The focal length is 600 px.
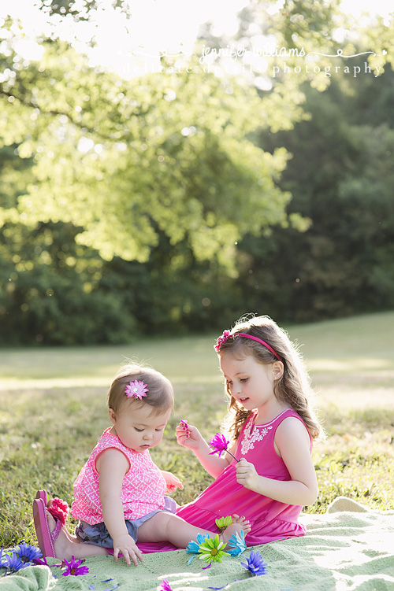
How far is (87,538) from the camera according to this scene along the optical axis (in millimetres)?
2688

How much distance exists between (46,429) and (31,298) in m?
19.3

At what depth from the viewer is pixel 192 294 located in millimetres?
26625

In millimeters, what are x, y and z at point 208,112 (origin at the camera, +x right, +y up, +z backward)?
(171, 2731, -8961)

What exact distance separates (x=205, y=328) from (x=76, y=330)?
632cm

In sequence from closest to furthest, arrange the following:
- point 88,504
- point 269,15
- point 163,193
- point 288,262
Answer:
point 88,504
point 269,15
point 163,193
point 288,262

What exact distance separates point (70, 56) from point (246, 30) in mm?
9973

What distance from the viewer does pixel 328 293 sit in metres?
27.3

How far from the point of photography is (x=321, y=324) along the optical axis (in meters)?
24.7

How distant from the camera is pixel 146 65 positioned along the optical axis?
757cm

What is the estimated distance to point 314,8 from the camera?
243 inches

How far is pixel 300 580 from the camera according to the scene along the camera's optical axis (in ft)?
7.20

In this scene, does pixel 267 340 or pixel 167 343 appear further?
pixel 167 343

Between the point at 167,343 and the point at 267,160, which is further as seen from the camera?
the point at 167,343

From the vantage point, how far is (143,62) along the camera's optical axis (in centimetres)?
752

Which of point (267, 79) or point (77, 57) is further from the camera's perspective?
point (267, 79)

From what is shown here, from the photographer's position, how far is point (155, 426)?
2635 mm

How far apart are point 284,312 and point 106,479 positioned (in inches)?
1005

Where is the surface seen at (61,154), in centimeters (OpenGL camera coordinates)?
(-208, 217, -921)

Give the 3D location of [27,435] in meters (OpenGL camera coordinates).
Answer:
(-1.42, -1.17, -5.00)

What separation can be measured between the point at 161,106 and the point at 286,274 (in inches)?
794

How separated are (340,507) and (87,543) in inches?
53.8

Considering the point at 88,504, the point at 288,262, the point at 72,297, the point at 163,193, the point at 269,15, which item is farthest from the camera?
the point at 288,262
